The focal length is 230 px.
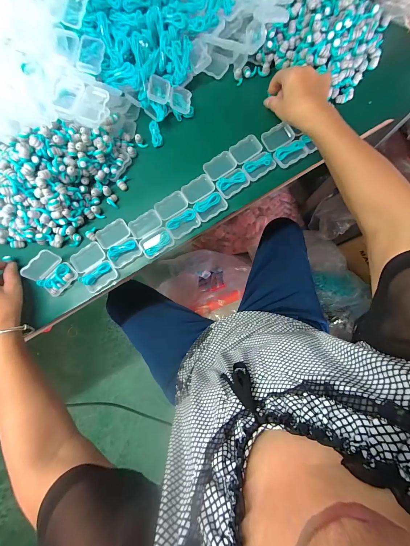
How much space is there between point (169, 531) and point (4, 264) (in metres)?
0.429

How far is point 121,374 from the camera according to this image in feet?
3.589

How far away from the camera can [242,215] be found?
3.352 ft

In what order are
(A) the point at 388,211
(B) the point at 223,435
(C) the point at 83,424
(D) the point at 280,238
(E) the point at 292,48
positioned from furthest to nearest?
(C) the point at 83,424
(D) the point at 280,238
(E) the point at 292,48
(A) the point at 388,211
(B) the point at 223,435

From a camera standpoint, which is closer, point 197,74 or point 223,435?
point 223,435

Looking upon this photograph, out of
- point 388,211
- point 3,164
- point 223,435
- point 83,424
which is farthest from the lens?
point 83,424

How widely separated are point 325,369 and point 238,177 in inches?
12.77

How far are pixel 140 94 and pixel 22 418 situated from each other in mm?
521

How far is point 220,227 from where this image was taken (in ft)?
3.356

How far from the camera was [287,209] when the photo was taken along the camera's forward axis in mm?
1084

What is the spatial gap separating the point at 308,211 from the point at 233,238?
1.268 ft

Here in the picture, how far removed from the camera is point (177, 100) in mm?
432

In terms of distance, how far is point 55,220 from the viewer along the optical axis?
0.384m

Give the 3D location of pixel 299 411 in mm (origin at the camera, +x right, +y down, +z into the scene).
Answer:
(90, 133, 221)

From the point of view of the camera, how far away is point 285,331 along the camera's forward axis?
0.409 meters

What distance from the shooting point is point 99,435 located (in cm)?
109.6

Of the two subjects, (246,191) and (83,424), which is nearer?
(246,191)

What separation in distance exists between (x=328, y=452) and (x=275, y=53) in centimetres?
60.2

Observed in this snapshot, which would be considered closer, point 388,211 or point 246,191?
point 388,211

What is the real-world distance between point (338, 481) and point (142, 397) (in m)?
1.091

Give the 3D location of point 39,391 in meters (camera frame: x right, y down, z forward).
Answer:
(-0.230, 0.164, 0.320)

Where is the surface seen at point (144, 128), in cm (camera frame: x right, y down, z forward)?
(-11.5, -27.6, 44.1)

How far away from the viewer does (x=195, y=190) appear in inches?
16.23
